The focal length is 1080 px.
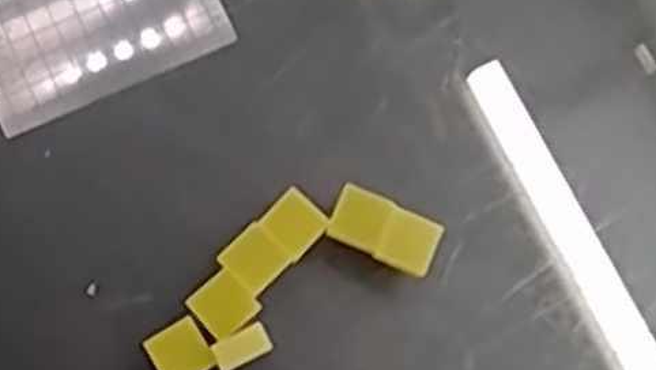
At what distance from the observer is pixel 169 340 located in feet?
0.653

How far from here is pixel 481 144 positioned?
0.915 m

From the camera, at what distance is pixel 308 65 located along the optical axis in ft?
3.043

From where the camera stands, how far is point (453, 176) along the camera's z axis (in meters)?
0.920

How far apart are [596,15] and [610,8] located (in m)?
0.013

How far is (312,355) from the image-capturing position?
0.208m

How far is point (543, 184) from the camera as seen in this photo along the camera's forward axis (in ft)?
2.975

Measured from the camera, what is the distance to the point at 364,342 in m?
0.210

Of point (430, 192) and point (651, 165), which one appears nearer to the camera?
point (430, 192)

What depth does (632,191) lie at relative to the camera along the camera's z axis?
1.042 m

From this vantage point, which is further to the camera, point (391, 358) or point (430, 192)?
point (430, 192)

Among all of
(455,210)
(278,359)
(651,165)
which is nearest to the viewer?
(278,359)

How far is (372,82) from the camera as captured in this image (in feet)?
3.049

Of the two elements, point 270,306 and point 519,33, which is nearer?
point 270,306

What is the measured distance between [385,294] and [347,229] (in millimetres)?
15

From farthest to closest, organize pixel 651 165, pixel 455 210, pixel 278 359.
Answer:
1. pixel 651 165
2. pixel 455 210
3. pixel 278 359

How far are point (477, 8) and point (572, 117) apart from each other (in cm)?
13.6

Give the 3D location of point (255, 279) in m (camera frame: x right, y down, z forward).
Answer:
(-0.014, 0.018, 0.206)

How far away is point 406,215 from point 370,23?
2.393ft

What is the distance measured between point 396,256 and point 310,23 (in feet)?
2.393

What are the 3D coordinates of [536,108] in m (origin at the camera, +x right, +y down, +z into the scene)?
(0.197, -0.074, 1.048)

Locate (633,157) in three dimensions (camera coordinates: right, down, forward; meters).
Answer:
(0.279, -0.027, 1.029)

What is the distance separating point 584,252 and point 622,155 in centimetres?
18.4
